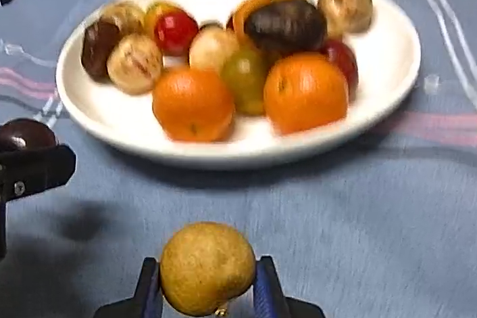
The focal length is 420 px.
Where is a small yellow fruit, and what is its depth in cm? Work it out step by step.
Location: (207, 265)
Edges: (160, 269), (254, 269)
Size in pixels = 254 − 160 = 94 px
Actual size ≈ 2.6 cm
Distance = focal length × actual size ÷ size in pixels = 420 × 2.6 ÷ 94 = 11.6 cm
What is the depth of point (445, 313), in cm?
15.1
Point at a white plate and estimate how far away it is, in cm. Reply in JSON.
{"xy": [386, 51], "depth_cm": 26.8}
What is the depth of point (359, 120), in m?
0.20
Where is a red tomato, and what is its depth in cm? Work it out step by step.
Location: (176, 30)
Edges: (163, 51), (185, 12)
Size in pixels = √((185 − 163)² + (51 − 12)²) = 45 px
Actual size ≈ 3.0 cm
Distance = focal length × actual size ÷ size in pixels = 420 × 3.0 ÷ 45 = 28.0 cm
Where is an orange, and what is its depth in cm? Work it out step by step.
Location: (304, 84)
Edges: (263, 100), (346, 81)
Size in pixels = √((346 − 263)² + (100 − 81)²) = 85 px
Actual size ≈ 4.4 cm
Distance = focal length × actual size ÷ size in pixels = 420 × 4.4 ÷ 85 = 21.7 cm
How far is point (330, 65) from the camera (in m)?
0.20
